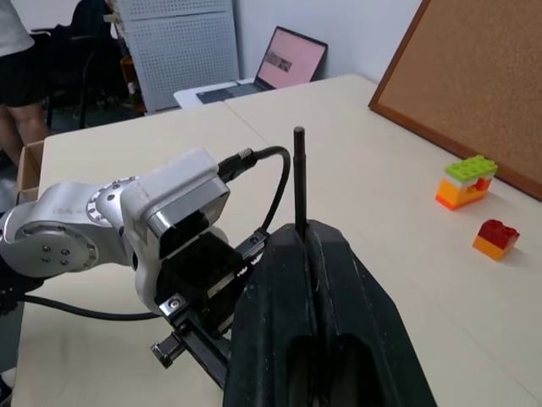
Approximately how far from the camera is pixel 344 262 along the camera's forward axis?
7.3cm

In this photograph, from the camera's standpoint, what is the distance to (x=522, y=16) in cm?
47.2

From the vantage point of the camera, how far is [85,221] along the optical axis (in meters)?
0.223

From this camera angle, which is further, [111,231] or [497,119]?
[497,119]

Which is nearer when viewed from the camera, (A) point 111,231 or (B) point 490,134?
(A) point 111,231

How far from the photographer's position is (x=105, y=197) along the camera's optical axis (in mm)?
232

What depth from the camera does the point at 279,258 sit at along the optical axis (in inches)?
2.93

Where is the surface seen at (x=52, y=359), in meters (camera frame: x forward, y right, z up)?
(0.303, -0.197, -0.142)

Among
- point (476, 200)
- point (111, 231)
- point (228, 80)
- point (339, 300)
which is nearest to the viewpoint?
point (339, 300)

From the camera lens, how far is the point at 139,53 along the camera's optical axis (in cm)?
132.0

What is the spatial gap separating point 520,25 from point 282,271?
0.605m

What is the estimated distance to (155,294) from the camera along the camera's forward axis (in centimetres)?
19.1

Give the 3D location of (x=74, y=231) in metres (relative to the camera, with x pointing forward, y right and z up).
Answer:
(0.227, -0.132, -0.018)

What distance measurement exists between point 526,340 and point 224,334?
11.29 inches

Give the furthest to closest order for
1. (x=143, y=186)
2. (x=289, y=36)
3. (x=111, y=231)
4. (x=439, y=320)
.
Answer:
(x=289, y=36)
(x=439, y=320)
(x=111, y=231)
(x=143, y=186)

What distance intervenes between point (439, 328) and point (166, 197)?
29.3 cm

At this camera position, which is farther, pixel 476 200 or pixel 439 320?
pixel 476 200

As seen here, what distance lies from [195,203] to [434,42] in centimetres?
61.0

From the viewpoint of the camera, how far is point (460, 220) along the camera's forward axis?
1.400ft

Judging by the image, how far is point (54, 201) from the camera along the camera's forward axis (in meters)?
0.234

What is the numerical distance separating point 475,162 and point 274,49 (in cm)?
89.3

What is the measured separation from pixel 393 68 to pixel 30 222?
654 millimetres

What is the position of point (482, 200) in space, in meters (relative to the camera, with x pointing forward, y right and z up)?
(0.455, 0.297, 0.005)
